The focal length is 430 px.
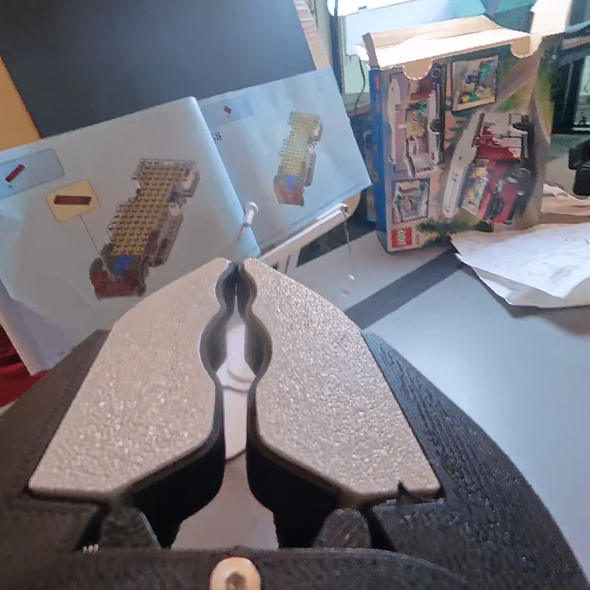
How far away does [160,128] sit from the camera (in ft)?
0.917

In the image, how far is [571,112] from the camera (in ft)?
12.551

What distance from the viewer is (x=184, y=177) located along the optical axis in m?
0.293

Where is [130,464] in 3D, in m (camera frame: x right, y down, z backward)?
(-0.027, 0.026, -0.064)

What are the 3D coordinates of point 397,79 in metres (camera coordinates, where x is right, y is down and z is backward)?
(0.124, -0.280, -0.579)

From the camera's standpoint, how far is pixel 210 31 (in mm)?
334

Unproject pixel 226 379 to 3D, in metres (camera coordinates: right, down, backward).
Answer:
(-0.080, 0.090, -0.455)

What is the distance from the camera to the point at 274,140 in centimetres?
37.4

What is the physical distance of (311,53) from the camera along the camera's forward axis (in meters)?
0.422

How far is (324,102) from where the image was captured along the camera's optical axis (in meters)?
0.430

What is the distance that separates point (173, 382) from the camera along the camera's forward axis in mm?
80

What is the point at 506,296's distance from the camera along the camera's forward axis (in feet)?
1.710
